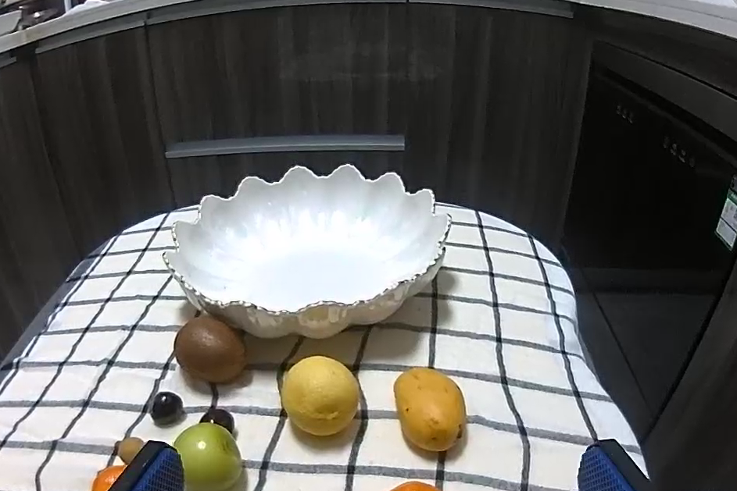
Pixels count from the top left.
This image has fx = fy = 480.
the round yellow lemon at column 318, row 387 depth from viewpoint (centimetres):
32
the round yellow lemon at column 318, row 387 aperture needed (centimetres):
5
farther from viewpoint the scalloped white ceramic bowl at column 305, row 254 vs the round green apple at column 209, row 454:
scalloped white ceramic bowl
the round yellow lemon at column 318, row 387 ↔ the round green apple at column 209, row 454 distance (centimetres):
9
